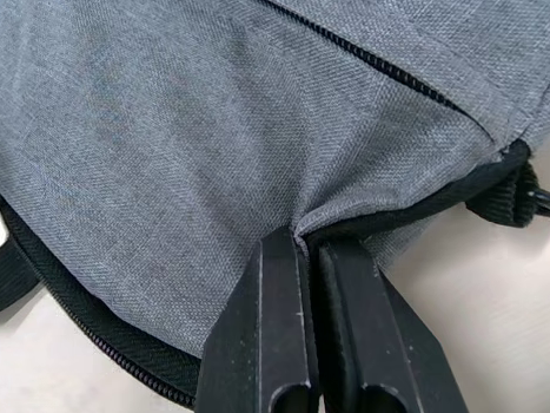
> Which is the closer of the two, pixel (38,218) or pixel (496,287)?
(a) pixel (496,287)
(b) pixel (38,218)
(a)
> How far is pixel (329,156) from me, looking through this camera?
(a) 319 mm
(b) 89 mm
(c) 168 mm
(b)
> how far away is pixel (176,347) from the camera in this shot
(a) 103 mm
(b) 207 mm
(a)
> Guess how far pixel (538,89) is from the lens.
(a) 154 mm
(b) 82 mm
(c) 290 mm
(b)
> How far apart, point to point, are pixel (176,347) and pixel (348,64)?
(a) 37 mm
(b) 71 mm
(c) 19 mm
(b)
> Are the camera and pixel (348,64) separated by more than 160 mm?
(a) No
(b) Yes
(a)
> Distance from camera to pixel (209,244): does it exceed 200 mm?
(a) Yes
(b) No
(b)
